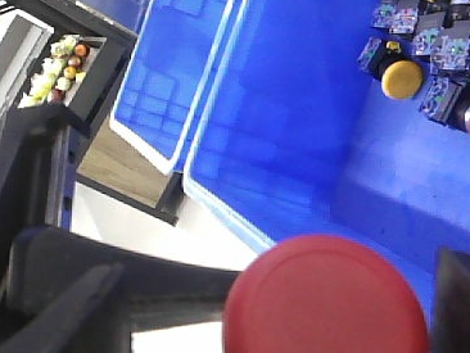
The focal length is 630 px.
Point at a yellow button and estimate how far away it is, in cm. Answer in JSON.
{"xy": [403, 77], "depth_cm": 55.1}
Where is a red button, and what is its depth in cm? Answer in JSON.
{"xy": [326, 333], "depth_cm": 9.7}
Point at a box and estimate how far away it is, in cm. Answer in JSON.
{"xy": [303, 150], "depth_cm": 61.2}
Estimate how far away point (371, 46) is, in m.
0.594
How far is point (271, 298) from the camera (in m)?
0.099
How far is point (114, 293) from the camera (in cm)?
10.6
